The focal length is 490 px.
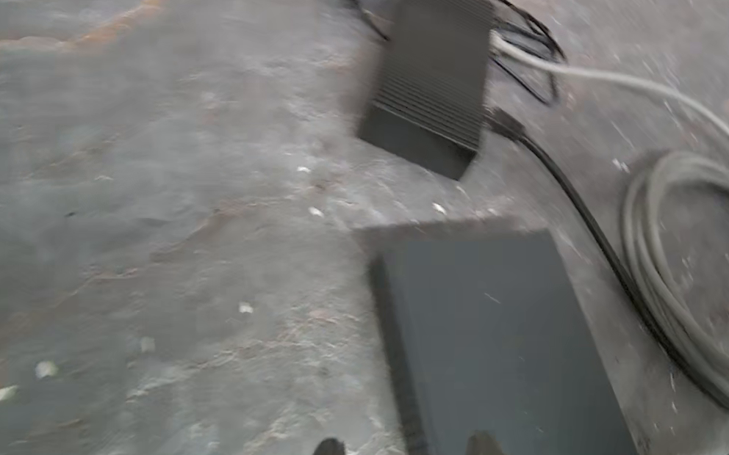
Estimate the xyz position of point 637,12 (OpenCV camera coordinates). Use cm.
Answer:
(27.9, -20.5, 46.8)

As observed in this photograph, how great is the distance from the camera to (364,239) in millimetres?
261

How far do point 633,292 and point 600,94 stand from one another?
16.8 cm

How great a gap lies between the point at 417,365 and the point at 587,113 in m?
0.26

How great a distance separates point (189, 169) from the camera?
24.9 cm

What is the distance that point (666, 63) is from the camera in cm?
44.1

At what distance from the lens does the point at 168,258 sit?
228 millimetres

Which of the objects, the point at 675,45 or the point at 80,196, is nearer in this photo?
the point at 80,196

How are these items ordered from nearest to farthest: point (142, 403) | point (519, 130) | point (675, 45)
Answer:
point (142, 403) → point (519, 130) → point (675, 45)

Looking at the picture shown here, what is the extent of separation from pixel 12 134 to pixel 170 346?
0.12m

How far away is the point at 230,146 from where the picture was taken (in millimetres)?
260

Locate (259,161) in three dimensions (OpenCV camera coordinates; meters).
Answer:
(-0.054, -0.033, 0.262)

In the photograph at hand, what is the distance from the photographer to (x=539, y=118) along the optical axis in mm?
347

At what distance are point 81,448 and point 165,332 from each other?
4.5cm

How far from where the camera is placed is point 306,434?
0.21 meters

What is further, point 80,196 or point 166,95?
point 166,95

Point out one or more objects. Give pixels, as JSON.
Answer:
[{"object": "grey cable coil", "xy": [688, 260]}]

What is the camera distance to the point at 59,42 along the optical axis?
0.26m
